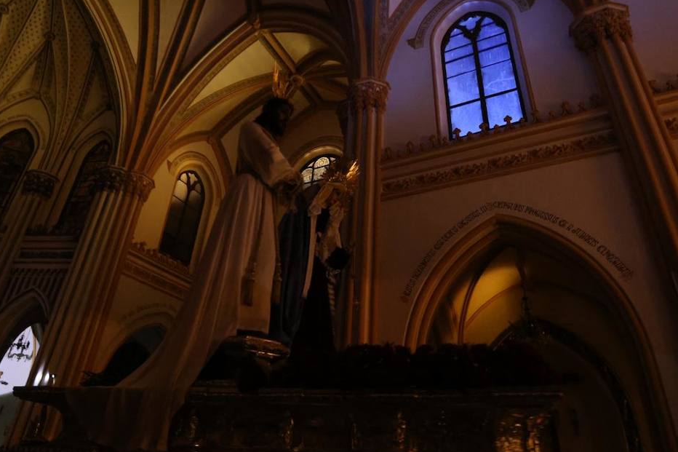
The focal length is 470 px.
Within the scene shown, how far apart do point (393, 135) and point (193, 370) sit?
5635 millimetres

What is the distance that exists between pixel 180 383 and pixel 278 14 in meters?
9.59

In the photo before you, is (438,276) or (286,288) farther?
(438,276)

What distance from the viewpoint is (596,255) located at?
4918mm

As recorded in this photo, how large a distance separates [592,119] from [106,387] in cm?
583

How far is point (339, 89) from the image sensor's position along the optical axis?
39.3 ft

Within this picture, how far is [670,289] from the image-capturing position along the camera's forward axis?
434 cm

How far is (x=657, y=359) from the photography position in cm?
420

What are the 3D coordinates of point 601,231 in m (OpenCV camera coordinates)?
(2.87, 0.05, 5.01)

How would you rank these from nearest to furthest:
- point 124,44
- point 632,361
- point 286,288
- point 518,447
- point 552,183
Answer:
point 518,447 → point 286,288 → point 552,183 → point 632,361 → point 124,44

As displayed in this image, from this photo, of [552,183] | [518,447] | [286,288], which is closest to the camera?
[518,447]

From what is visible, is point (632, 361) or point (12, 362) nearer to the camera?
point (632, 361)

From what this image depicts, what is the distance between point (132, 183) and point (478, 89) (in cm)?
747

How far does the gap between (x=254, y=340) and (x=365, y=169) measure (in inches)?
174

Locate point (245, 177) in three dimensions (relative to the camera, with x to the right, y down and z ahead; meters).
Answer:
(-0.56, -0.30, 2.83)

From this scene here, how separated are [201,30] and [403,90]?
18.4 feet

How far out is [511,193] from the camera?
577 centimetres

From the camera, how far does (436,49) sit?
26.1ft

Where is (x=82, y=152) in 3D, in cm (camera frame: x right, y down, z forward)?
(-662, -192, 1218)

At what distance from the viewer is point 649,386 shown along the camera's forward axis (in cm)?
421

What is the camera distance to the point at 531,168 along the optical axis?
580cm

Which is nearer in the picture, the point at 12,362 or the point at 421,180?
the point at 421,180

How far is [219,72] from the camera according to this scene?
11113 millimetres
